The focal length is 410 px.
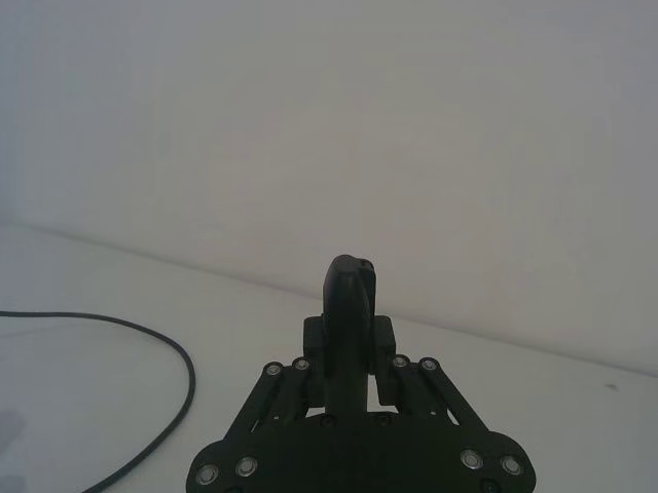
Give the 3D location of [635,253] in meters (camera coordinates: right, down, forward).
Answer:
(0.305, 0.006, 0.395)

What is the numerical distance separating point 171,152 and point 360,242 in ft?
0.81

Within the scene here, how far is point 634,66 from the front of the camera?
33.4 cm

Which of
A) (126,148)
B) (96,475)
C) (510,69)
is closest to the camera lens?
(96,475)

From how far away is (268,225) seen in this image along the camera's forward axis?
0.49m

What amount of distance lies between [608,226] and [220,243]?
0.43 metres

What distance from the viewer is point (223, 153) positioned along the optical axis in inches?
18.19

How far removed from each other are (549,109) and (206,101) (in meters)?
0.34

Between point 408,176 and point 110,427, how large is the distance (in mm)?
345

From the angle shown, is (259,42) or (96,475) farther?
(259,42)

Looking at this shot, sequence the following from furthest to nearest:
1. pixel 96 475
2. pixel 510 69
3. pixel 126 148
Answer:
pixel 126 148 → pixel 510 69 → pixel 96 475

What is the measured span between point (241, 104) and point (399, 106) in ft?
0.55

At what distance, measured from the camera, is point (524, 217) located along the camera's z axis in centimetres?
40.9

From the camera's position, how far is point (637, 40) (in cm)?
32.7

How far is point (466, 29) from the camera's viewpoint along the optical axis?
1.171ft

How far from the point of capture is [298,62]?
40.4 centimetres

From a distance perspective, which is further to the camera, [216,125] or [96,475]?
[216,125]

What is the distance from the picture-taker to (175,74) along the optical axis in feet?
1.44

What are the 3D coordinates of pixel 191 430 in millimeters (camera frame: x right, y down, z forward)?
(-101, 137, 299)

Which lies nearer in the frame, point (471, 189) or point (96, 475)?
point (96, 475)

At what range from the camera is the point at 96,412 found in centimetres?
30.5

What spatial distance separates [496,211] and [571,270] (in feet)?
0.34

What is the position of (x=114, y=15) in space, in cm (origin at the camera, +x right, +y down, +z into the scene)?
(-22.8, -24.8, 42.9)
